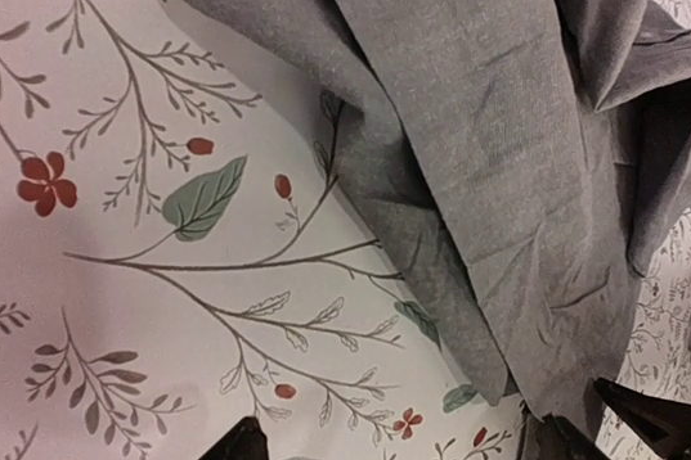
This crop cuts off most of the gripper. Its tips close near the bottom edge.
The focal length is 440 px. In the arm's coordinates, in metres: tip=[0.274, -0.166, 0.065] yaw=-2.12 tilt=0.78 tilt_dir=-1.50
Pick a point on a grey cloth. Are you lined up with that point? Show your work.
Grey cloth: at (537, 122)
Spot straight below the gripper: (289, 364)
Error right in the image ≈ 0.091 m
Error up in the image ≈ 0.089 m
Image right, in the arm's axes = (cos(yaw), sin(yaw)) = (cos(-2.12), sin(-2.12)) = (-0.522, -0.853)
Image up, in the arm's axes = (-sin(yaw), cos(yaw)) = (0.853, -0.522)
Move = error right × image right + error up × image up = 0.091 × (-0.522, -0.853) + 0.089 × (0.853, -0.522) = (0.028, -0.124) m
Goal = tip + move = (0.274, -0.166) + (0.028, -0.124) = (0.302, -0.290) m
Distance to move = √(0.028² + (-0.124)²) = 0.127 m
Lined up (within 0.02 m)? 0.127 ≥ 0.02, so no
